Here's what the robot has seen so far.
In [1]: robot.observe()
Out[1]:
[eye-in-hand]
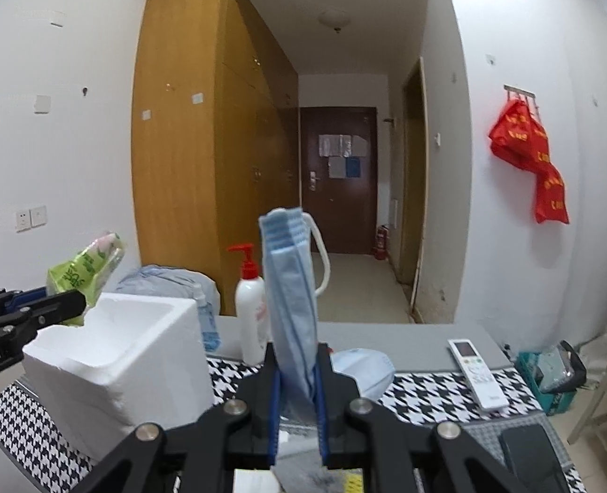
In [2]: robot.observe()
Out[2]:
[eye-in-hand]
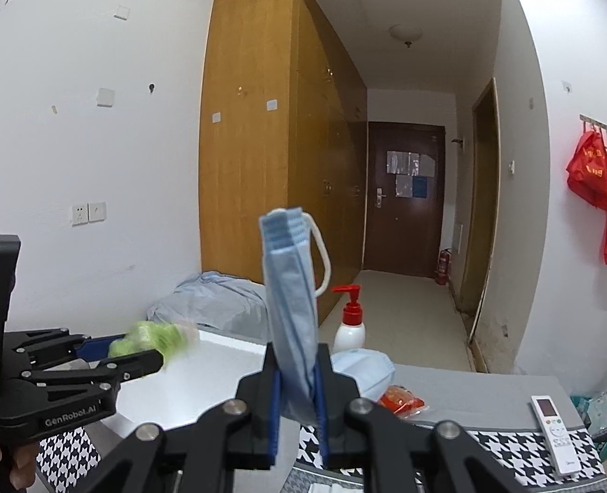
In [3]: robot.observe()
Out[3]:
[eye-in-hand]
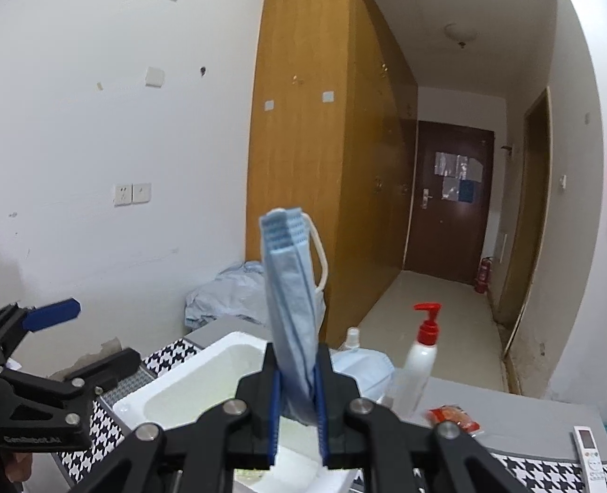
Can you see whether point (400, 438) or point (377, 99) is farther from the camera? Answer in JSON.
{"value": "point (377, 99)"}
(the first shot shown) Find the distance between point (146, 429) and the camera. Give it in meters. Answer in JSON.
{"value_m": 0.06}
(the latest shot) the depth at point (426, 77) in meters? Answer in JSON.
{"value_m": 2.90}
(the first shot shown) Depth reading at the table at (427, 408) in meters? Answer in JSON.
{"value_m": 0.33}
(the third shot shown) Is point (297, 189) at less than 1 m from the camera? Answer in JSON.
{"value": false}
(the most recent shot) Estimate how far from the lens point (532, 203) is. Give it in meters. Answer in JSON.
{"value_m": 1.93}
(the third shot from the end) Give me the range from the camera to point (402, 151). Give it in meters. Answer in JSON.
{"value_m": 2.74}
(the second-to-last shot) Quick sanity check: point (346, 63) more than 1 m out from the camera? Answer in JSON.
{"value": true}
